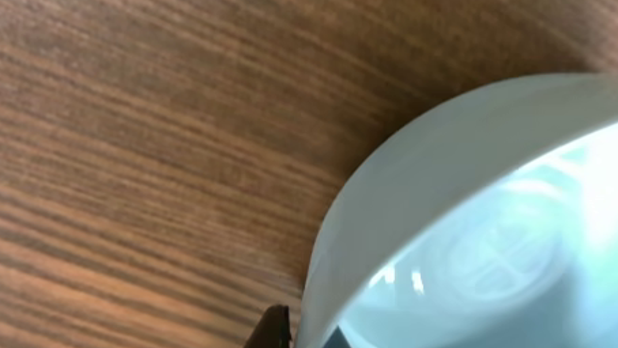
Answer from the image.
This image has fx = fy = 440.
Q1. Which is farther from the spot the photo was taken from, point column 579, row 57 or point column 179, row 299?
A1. Point column 179, row 299 is deeper.

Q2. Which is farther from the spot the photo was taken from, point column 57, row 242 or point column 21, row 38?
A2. Point column 57, row 242 is deeper.

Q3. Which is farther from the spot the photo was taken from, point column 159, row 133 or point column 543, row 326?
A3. Point column 543, row 326 is deeper.

